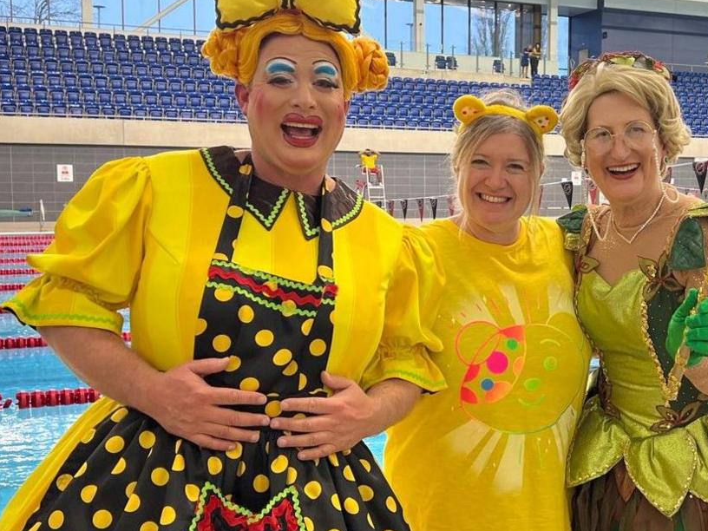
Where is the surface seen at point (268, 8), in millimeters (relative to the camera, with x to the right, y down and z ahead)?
(-129, -393, 1411)

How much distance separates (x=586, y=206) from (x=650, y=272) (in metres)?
0.30

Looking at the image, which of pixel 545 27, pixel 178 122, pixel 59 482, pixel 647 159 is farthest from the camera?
pixel 545 27

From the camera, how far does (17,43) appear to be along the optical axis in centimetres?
2137

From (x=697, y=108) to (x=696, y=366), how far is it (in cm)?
2688

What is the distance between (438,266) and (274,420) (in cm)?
52

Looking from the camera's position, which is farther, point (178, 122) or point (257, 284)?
point (178, 122)

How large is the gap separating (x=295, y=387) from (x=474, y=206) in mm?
710

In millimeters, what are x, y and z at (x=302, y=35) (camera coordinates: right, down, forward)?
(-79, -358, 1429)

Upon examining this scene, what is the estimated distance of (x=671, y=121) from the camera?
183 cm

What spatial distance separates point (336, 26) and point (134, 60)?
2198 cm

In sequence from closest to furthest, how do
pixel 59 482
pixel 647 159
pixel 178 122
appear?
1. pixel 59 482
2. pixel 647 159
3. pixel 178 122

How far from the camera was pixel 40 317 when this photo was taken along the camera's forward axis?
1320 mm

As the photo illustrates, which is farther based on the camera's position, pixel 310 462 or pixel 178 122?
pixel 178 122

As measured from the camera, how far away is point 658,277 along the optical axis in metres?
1.78

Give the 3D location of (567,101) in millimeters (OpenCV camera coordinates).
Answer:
(462, -353, 1932)

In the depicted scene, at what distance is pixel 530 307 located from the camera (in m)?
1.87

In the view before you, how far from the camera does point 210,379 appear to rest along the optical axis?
4.34 ft

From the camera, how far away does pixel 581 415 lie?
6.45 feet

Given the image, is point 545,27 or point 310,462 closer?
point 310,462

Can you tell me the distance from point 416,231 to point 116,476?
679 millimetres

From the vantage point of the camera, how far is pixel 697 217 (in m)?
1.78

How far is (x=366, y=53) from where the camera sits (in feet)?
4.98
